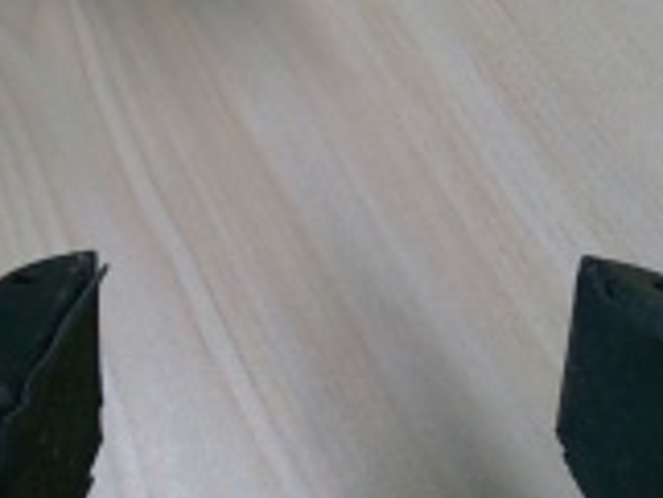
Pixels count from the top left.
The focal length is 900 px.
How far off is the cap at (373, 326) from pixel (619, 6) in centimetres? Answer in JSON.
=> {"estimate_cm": null}
How distant is pixel (623, 397) from pixel (245, 183) in centimetres? Answer in JSON.
=> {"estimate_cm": 10.8}
Give me the depth of the pale wood-grain tabletop at (525, 22). I need it in centimetres. Answer in JSON.
=> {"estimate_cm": 18.2}
